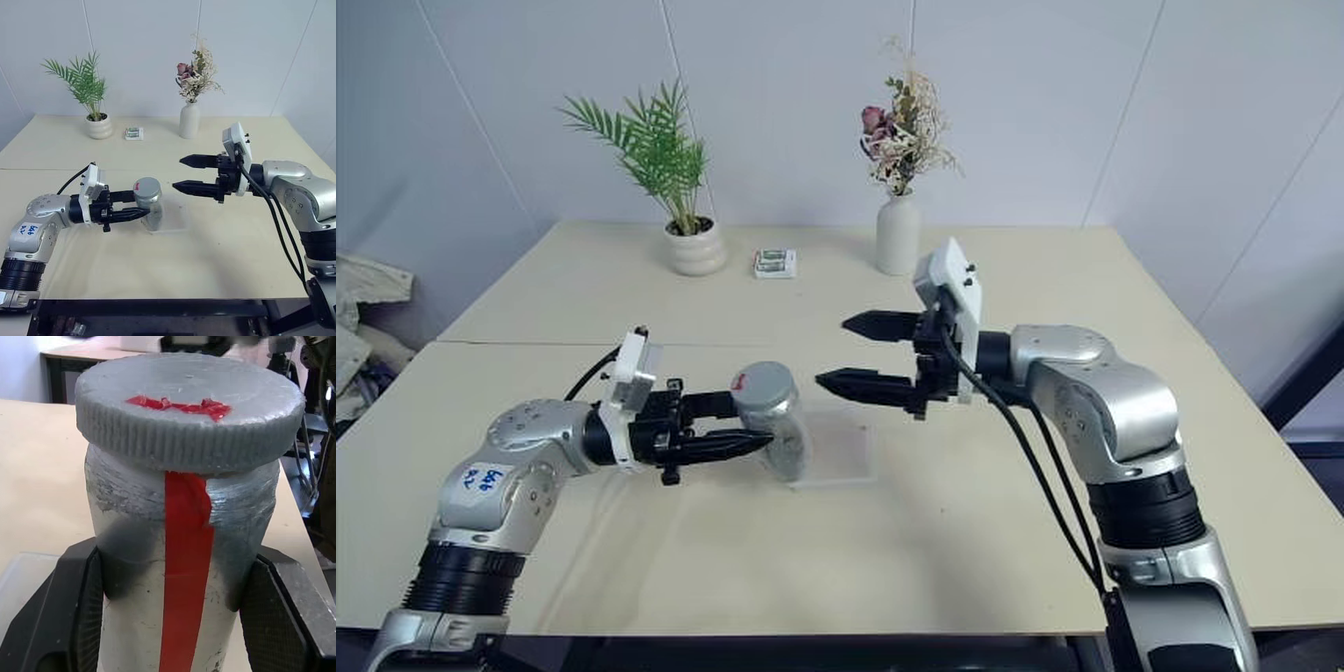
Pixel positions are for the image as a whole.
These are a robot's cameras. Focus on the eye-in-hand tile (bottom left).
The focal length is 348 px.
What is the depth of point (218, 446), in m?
0.059
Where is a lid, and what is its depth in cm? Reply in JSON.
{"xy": [190, 408], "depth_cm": 6.3}
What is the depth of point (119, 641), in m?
0.096
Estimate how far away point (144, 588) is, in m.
0.078
